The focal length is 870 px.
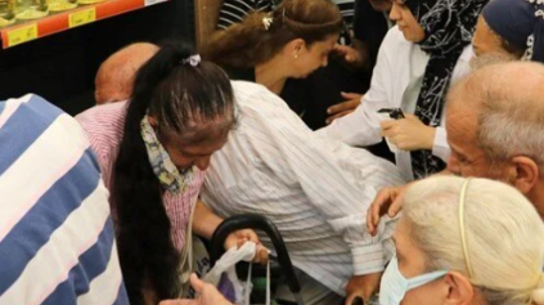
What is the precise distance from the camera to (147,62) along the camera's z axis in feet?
7.86

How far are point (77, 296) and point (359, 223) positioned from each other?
132 centimetres

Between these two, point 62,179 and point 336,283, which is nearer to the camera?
point 62,179

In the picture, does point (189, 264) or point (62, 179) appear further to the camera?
point (189, 264)

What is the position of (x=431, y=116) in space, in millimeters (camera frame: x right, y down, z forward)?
(610, -138, 3321)

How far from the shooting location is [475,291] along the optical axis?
1515mm

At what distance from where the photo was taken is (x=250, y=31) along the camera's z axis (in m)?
3.41

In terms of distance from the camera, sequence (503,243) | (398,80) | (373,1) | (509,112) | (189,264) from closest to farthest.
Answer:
1. (503,243)
2. (509,112)
3. (189,264)
4. (398,80)
5. (373,1)

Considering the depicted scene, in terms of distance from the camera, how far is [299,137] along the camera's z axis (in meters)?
2.78

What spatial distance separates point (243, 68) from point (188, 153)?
1187 mm

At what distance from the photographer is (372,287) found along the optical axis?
2923 millimetres

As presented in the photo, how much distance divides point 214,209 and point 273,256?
25 cm

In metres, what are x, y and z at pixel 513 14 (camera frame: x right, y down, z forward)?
(0.79, -0.45, 2.85)

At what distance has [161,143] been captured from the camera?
92.7 inches

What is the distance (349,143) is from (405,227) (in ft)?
6.73

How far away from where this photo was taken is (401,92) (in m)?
3.47

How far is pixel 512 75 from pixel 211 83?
2.59 ft

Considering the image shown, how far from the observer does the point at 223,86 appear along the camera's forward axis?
7.74 feet

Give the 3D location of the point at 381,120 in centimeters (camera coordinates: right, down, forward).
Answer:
(44, -13, 349)

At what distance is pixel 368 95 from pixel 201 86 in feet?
4.76

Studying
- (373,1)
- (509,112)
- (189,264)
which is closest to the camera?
(509,112)

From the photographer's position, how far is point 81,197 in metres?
1.68

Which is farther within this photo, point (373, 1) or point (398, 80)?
point (373, 1)
